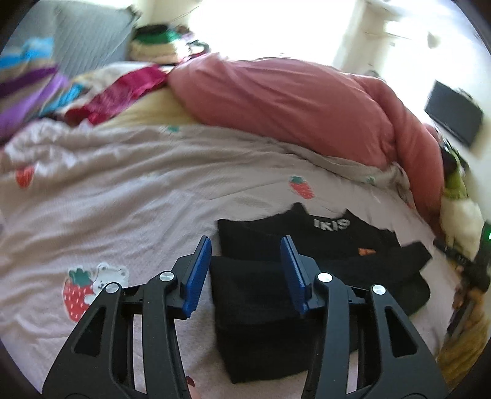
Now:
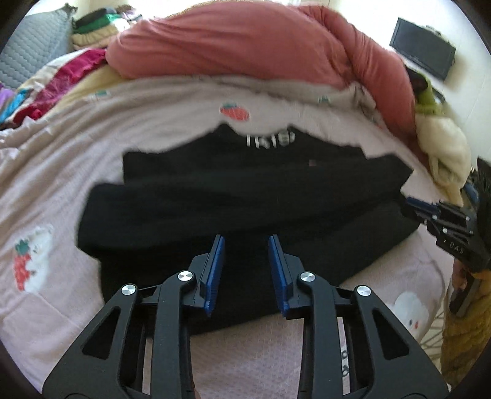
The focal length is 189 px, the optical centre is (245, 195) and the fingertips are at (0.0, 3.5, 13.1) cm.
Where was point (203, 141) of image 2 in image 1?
[282, 217]
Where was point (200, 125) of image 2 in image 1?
[275, 198]
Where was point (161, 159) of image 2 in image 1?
[254, 235]
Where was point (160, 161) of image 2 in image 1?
[255, 236]
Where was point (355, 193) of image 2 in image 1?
[388, 279]
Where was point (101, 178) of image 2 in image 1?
[189, 236]
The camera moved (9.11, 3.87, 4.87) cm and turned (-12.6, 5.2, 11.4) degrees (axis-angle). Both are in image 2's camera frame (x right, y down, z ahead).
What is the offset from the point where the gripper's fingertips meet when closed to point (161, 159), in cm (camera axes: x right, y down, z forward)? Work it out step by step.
Same point in image 1: (254, 235)
Lens distortion: too large to triangulate
Depth ≈ 19.9 cm
Right of the camera ≈ -9.7 cm
Down from the camera ≈ -4.2 cm
Offset = (right, down, depth) − fingertips = (-9.7, -4.2, 19.9) − (0.0, 3.5, 13.1) = (-9.7, -7.7, 6.8) cm
Is that point where the fingertips would close? no
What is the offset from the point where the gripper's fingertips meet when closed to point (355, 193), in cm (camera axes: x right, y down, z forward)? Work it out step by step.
Same point in image 1: (388, 279)
Lens distortion: too large to triangulate
Depth ≈ 20.1 cm
Right of the camera ≈ 13.3 cm
Down from the camera ≈ -0.3 cm
Offset = (right, down, depth) − fingertips = (13.3, -0.3, 20.1) − (0.0, 3.5, 13.1) = (13.3, -3.8, 7.0) cm
Is that point where the fingertips would close? no
